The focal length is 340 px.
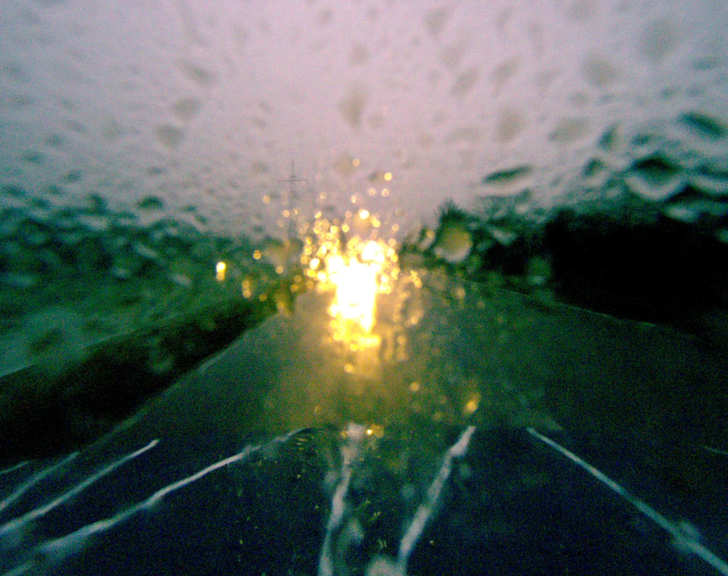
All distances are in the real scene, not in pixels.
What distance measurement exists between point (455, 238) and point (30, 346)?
3723 cm

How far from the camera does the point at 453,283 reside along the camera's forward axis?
17.1 meters

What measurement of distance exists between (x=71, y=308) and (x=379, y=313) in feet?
114

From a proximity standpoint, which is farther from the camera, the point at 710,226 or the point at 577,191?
the point at 577,191

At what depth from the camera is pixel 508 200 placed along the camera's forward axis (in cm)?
2946

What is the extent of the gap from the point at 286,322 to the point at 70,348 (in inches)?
609

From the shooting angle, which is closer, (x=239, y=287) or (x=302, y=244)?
(x=239, y=287)

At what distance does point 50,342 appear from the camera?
18.5 metres

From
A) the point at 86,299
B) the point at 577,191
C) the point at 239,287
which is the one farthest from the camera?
the point at 239,287

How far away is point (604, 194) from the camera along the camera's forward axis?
669 inches

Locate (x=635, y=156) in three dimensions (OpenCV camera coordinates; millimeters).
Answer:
(12760, -6174, 15608)

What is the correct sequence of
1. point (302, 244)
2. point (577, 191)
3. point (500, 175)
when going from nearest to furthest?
point (577, 191)
point (500, 175)
point (302, 244)

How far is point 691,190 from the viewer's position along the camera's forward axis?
11999 mm

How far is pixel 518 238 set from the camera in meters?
28.1

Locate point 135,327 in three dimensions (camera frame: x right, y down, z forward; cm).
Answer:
(-1488, 247, 2204)

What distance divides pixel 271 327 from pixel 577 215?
18320mm

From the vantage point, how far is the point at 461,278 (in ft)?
66.0

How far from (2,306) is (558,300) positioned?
4924cm

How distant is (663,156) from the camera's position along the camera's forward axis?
12.4 m

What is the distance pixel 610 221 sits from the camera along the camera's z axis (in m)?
15.9

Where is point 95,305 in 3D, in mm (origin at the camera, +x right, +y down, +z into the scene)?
(-26002, 1572, 32588)

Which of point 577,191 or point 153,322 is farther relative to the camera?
point 153,322

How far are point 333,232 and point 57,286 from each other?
1940 inches
